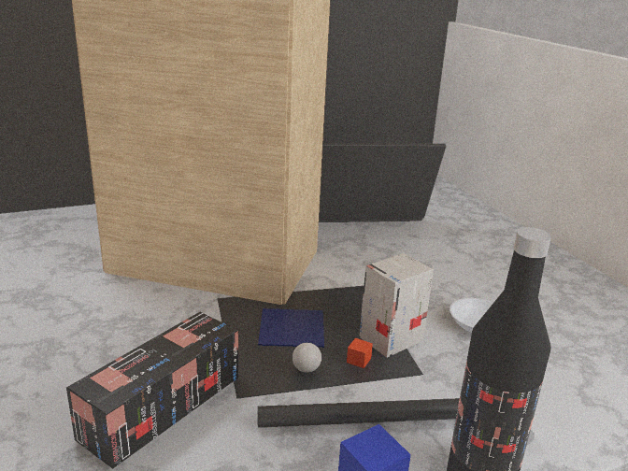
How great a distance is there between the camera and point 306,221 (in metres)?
1.048

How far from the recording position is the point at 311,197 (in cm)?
106.3

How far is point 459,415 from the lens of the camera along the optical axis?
643mm

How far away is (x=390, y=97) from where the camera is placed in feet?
4.951

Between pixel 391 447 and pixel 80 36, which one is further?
pixel 80 36

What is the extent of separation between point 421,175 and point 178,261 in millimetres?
522

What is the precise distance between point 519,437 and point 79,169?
1.033 metres

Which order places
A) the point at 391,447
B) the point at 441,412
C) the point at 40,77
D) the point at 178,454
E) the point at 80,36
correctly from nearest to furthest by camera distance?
the point at 391,447 → the point at 178,454 → the point at 441,412 → the point at 80,36 → the point at 40,77

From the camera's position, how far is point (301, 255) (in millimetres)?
1053

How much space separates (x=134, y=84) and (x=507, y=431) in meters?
0.685

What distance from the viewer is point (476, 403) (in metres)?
0.610

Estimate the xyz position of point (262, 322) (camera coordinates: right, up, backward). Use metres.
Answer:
(-0.079, -0.134, -0.937)

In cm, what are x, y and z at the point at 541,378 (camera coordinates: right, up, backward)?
(22.2, -13.9, -59.2)

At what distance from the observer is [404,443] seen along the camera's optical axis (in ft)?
2.379

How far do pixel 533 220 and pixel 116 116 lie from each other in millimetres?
867

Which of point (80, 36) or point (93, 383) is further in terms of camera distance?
point (80, 36)

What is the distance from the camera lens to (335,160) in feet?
3.868

